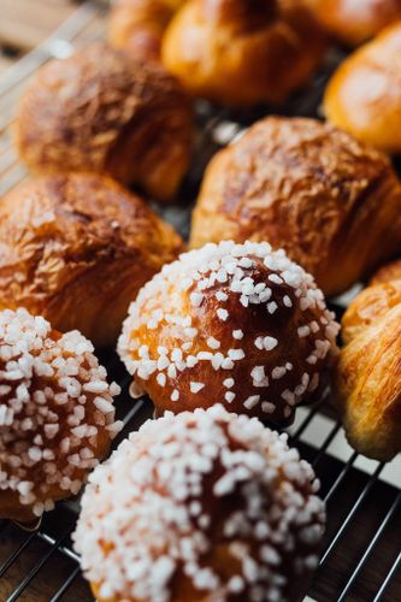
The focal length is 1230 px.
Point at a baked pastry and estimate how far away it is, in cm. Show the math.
Location: (229, 332)
Edges: (121, 337), (337, 330)
Apparent size = √((337 - 121)² + (337 - 330)²) = 216 px
Actual size ≈ 7.5 cm
Depth = focal length × actual size / apparent size = 1230 × 7.5 / 216 = 42.7 cm
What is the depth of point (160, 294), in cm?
43.9
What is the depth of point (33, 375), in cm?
40.8
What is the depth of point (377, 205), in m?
0.490
